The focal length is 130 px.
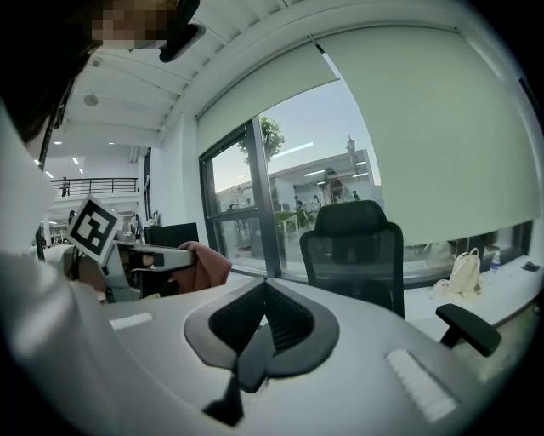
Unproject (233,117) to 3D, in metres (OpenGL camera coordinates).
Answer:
(-0.377, 1.026, -1.130)

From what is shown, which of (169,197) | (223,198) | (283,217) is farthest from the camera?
(169,197)

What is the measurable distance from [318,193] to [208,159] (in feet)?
4.697

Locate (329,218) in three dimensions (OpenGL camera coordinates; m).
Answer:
(0.300, -0.016, -0.609)

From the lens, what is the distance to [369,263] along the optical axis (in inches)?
19.00

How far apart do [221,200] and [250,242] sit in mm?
608

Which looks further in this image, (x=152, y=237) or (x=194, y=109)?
(x=194, y=109)

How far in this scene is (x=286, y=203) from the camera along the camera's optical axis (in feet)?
3.388

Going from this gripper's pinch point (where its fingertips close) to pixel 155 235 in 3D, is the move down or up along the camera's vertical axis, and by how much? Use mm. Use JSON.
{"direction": "down", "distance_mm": 84}

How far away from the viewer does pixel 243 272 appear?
131.9cm

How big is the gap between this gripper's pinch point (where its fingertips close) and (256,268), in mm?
1324

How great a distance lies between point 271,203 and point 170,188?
1604mm

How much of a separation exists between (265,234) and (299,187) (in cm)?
48.2

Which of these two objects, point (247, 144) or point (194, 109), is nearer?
point (247, 144)

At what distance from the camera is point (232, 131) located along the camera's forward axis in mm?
1171

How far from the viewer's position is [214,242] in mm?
1654

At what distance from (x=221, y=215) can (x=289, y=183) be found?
87.8cm

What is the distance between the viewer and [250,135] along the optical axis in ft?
3.597

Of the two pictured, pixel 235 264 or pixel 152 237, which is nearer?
pixel 152 237

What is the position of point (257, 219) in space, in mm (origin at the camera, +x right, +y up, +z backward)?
(-118, -39, -1230)

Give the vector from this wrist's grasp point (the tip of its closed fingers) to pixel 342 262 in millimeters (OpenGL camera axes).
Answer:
(351, -172, -435)

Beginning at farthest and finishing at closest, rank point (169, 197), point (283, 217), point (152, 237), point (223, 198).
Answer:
point (169, 197)
point (223, 198)
point (283, 217)
point (152, 237)

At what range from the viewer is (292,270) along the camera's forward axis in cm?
108.8

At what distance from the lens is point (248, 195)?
1.240 meters

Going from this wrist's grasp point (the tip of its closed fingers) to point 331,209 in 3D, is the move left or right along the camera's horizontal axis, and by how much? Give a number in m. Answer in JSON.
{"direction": "right", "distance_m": 0.320}

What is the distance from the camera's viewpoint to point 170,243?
0.776 metres

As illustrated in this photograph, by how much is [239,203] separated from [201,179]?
73.0cm
